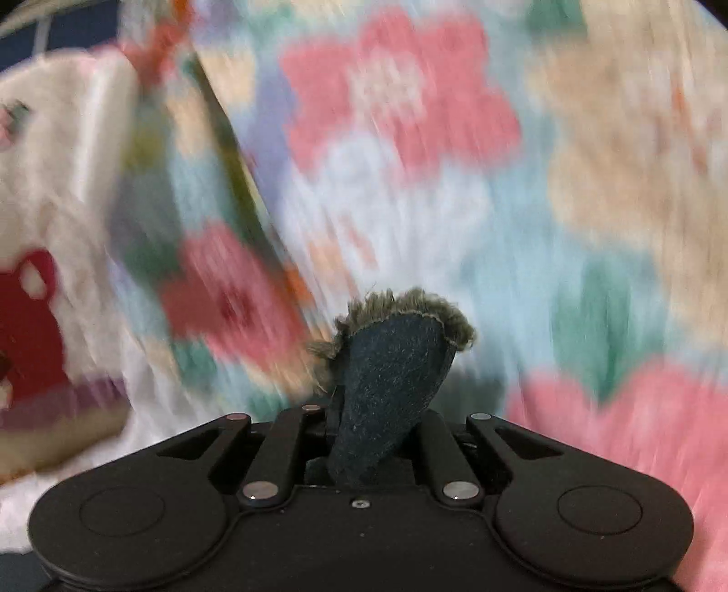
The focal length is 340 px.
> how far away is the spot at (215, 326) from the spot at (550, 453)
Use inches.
around 12 inches
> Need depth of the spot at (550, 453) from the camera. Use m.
around 0.07 meters
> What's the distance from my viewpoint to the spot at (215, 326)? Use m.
around 0.31 meters
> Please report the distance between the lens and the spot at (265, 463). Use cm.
around 7 centimeters
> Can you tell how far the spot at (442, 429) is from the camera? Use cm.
around 8 centimeters
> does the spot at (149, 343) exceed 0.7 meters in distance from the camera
nope
